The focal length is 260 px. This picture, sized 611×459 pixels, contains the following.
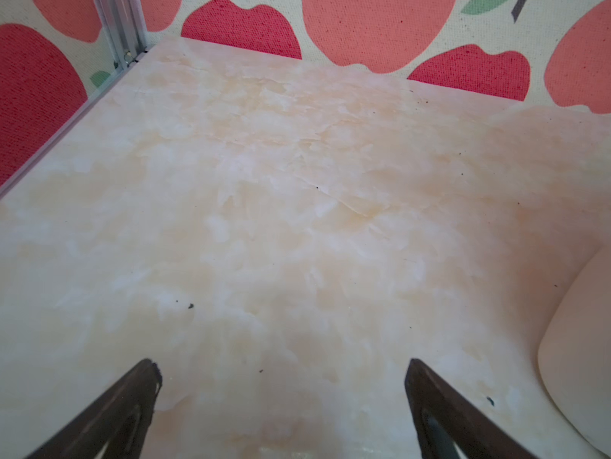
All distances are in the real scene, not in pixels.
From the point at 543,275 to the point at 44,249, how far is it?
0.357 m

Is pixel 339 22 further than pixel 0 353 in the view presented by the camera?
Yes

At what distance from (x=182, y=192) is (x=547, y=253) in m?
0.303

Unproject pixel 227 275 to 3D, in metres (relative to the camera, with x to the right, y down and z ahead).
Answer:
(-0.053, 0.028, 0.166)

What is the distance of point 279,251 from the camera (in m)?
0.184

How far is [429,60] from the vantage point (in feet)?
1.243

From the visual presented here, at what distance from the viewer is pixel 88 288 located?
14.3 centimetres

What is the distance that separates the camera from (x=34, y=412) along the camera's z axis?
109mm

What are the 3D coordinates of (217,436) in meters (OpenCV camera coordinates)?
(-0.043, 0.093, 0.121)

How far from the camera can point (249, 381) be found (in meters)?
0.136

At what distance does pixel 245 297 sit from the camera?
0.161 meters

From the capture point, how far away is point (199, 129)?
0.797 ft

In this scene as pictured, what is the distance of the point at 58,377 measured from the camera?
0.386 ft

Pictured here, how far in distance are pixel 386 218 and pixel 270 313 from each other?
123mm

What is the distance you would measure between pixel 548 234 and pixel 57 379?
1.195 feet

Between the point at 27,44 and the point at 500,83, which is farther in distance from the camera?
the point at 500,83

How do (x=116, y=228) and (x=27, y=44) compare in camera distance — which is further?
(x=27, y=44)
